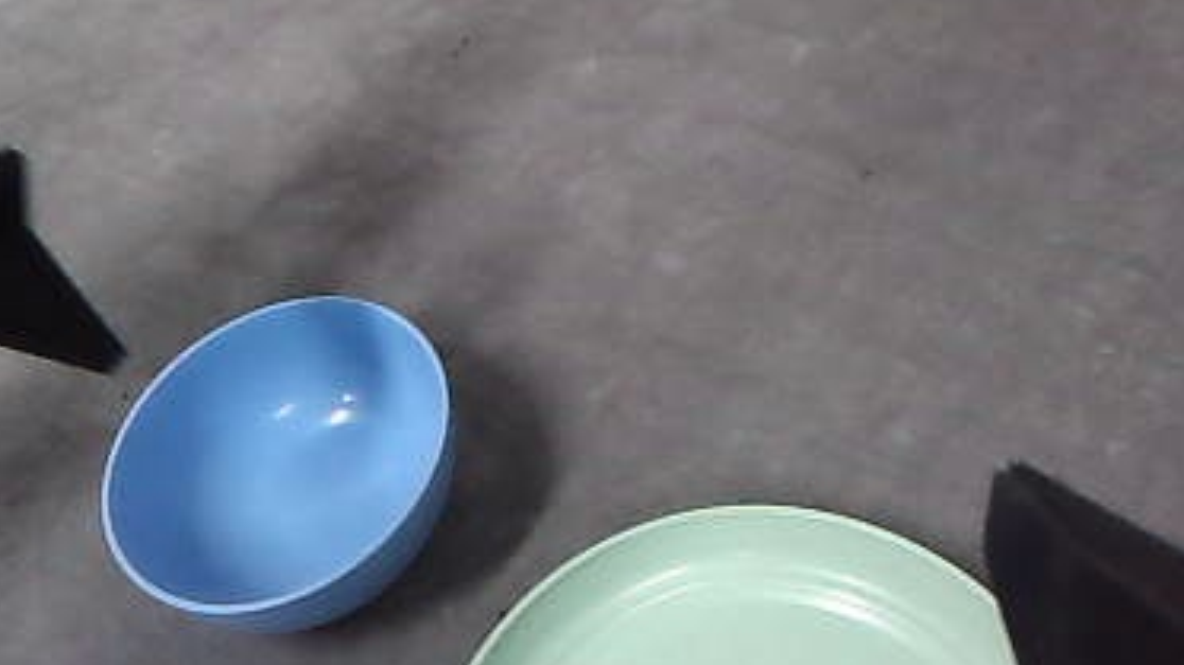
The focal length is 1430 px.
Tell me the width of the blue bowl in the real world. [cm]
13.3
